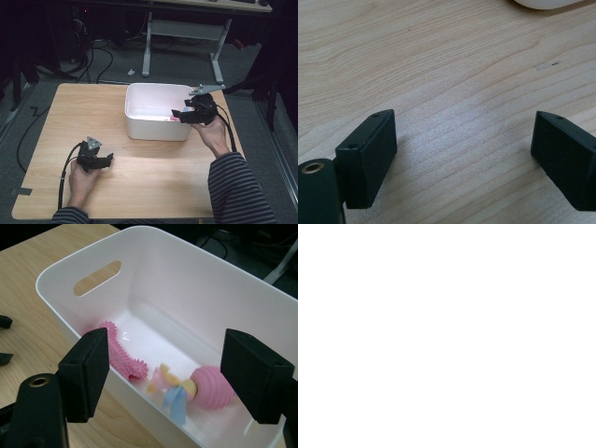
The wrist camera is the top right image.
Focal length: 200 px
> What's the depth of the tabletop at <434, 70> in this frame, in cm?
about 13.0 centimeters
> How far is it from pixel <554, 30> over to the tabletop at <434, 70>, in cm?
about 9.7 centimeters
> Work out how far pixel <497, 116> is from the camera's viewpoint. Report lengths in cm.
about 11.5 centimeters
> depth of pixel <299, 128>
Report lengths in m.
about 0.110 meters
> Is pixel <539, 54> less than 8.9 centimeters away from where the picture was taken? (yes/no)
no
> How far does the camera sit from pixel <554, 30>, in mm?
about 150 millimeters
